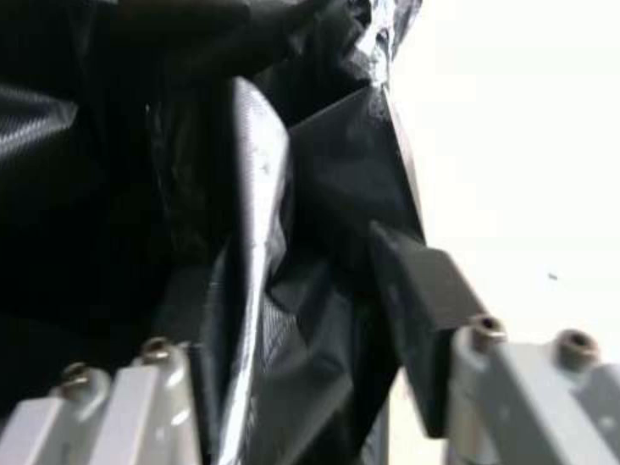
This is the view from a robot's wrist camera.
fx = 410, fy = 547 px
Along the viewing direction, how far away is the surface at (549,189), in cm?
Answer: 24 centimetres
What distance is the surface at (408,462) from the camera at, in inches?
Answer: 10 inches
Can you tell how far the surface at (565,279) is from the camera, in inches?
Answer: 10 inches
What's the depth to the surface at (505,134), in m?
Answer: 0.25 metres
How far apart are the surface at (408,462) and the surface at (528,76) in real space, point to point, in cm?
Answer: 18 centimetres
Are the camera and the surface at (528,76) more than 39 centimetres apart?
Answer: no
